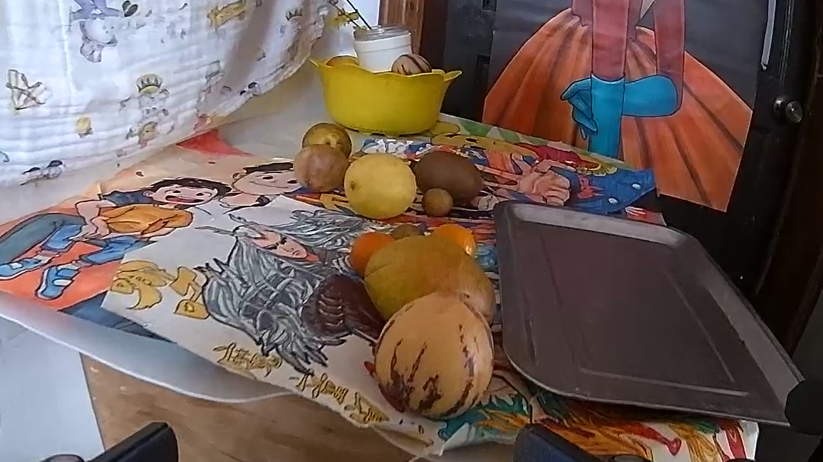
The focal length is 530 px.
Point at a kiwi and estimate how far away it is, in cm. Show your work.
Location: (446, 170)
Edge pixels: (415, 164), (482, 187)
Apparent size = √((482 − 415)² + (187 − 164)²) = 71 px
Physical size ≈ 6.6 cm
Distance from the camera = focal length × physical size / apparent size = 530 × 6.6 / 71 = 49.3 cm
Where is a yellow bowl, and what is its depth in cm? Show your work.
Location: (370, 102)
Edge pixels: (323, 91), (441, 104)
Apparent size = √((441 − 323)² + (104 − 91)²) = 119 px
Physical size ≈ 16.6 cm
Distance from the camera = focal length × physical size / apparent size = 530 × 16.6 / 119 = 73.9 cm
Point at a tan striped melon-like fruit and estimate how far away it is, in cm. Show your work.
Location: (434, 350)
Edge pixels: (433, 294), (433, 418)
Apparent size = 418 − 294 = 124 px
Physical size ≈ 5.2 cm
Distance from the camera = focal length × physical size / apparent size = 530 × 5.2 / 124 = 22.2 cm
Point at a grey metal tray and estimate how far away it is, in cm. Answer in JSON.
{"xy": [616, 311], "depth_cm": 32.2}
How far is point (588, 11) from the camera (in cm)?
85.5
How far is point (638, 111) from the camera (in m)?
0.912
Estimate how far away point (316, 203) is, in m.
0.451
